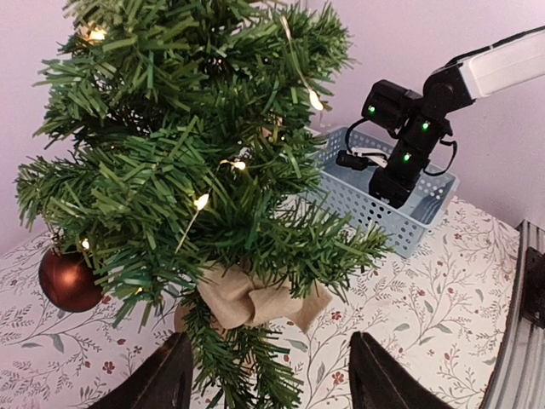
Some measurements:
<question>ok so pixel (217, 240) and pixel (218, 273), which one is further away from the camera in this shot</question>
<answer>pixel (218, 273)</answer>
<question>Checking: how far is pixel (280, 113) from my camera right now in cm?</question>
<answer>13.1 cm</answer>
<question>Pixel (391, 350) or pixel (208, 225): which one is farther away from the camera?</question>
<answer>pixel (391, 350)</answer>
<question>Pixel (391, 350) to pixel (208, 225), how far in cm?</question>
<answer>32.2 cm</answer>
